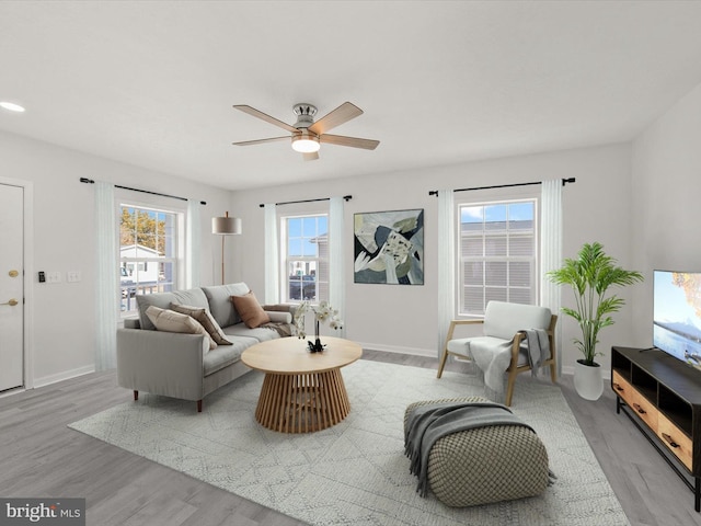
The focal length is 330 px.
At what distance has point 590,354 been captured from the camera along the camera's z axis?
319 cm

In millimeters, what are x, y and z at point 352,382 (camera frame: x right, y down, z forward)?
(17, 1265, 3518)

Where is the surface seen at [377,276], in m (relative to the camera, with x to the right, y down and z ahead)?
(0.39, 0.20, 4.82)

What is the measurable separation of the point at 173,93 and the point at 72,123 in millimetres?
1310

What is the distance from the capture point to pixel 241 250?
591 cm

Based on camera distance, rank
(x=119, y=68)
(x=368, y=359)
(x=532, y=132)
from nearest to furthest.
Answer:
(x=119, y=68)
(x=532, y=132)
(x=368, y=359)

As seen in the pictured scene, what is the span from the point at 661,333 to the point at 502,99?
2.22 metres

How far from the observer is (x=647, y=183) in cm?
324

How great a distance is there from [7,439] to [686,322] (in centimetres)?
489

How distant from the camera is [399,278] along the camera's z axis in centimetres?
469

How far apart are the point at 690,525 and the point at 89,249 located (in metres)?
5.47

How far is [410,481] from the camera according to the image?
1968 millimetres

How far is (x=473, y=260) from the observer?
4.40 meters

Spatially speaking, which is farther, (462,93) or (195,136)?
(195,136)

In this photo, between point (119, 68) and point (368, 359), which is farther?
point (368, 359)

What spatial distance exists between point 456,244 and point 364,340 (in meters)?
1.91

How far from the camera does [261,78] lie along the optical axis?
7.48 feet

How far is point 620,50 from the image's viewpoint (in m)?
2.01

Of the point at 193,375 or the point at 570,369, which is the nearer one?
the point at 193,375

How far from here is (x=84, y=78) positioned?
2.29 m

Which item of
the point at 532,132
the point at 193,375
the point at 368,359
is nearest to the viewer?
the point at 193,375

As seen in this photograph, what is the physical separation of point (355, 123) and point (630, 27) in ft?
6.29

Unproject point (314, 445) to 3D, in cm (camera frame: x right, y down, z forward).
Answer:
(-25, 128, 235)
